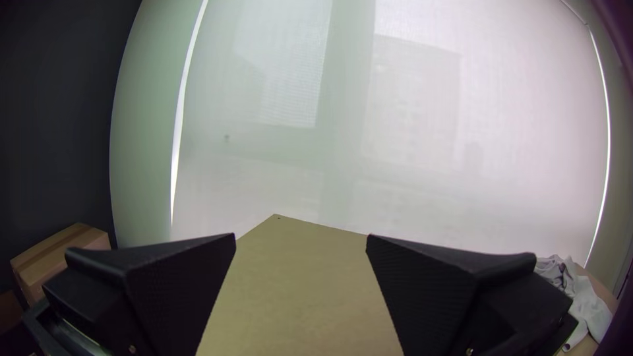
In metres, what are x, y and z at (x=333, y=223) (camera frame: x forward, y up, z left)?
(0.595, -0.114, -0.084)

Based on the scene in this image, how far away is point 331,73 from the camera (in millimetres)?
545

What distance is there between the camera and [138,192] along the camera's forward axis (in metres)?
0.814

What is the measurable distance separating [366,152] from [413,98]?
0.630 feet

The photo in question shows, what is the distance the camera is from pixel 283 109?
1.941ft

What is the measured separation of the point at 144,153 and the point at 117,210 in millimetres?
450

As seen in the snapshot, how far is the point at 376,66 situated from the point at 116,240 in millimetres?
1466

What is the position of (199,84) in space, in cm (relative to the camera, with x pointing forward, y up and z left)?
(65.2, 31.9, 34.0)

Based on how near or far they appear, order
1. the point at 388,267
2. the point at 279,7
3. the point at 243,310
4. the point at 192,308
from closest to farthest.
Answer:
the point at 192,308, the point at 388,267, the point at 243,310, the point at 279,7

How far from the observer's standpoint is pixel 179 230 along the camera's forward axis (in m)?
0.756

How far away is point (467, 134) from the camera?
1.559 ft

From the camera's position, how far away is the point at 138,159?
2.582 ft

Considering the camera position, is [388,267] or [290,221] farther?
[290,221]

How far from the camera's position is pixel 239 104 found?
623 mm

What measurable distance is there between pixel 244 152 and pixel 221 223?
244 millimetres

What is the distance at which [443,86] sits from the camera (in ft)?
1.559

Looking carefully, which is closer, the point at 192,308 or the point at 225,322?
the point at 192,308

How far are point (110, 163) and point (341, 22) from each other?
121.7 cm

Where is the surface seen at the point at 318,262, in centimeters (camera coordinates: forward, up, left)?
(39.8, -14.8, -3.0)

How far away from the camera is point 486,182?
473 mm

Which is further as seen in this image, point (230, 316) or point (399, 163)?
point (399, 163)

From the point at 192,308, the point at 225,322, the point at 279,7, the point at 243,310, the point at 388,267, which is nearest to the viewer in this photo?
the point at 192,308

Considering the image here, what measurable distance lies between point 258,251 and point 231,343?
219 millimetres
